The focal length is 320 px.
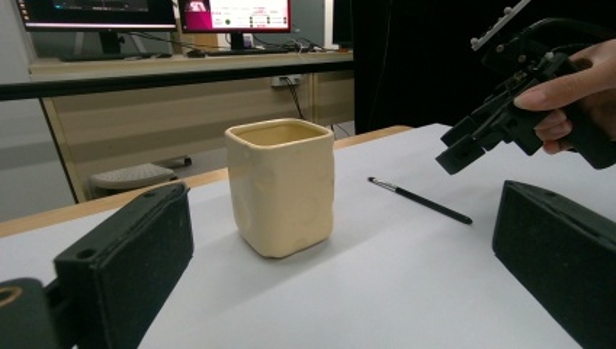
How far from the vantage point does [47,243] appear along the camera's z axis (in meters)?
0.316

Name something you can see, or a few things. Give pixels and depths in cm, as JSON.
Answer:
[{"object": "cream cup", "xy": [281, 186], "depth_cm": 25.2}, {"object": "brush", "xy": [420, 199], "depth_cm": 38.0}]

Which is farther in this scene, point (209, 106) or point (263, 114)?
point (263, 114)

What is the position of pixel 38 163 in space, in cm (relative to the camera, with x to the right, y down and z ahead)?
(-98.7, -3.8, 114.5)

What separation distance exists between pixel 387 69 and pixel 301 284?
4.916 feet

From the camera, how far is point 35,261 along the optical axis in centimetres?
29.0

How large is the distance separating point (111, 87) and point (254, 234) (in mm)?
939

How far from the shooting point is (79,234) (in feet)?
1.084

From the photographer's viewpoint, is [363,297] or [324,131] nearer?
[363,297]

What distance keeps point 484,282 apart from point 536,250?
21.1 cm

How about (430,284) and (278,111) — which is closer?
(430,284)

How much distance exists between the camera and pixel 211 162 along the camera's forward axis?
225.6cm

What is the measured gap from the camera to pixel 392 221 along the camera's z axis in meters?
0.342

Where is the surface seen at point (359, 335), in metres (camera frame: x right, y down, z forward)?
(0.035, 0.108, 0.210)

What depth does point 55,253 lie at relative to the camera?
30.1cm

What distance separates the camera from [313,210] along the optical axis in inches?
11.03

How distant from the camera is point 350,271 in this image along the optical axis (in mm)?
270

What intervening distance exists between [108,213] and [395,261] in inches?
13.25
